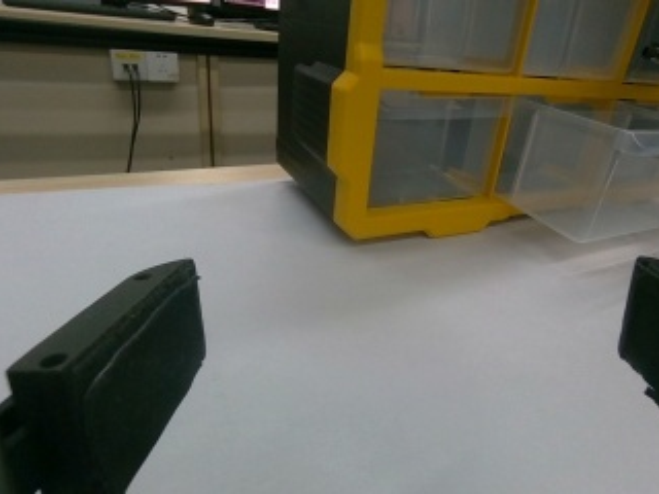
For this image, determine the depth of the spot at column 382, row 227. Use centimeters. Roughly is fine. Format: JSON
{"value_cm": 31}
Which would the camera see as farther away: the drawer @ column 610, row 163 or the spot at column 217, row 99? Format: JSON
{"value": "spot at column 217, row 99"}
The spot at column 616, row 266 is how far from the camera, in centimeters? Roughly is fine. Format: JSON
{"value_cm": 32}
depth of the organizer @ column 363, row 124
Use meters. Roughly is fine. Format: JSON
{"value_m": 0.27}
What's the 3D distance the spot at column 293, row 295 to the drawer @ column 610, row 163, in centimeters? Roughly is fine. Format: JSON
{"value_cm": 22}
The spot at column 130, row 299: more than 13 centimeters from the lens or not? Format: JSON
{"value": false}
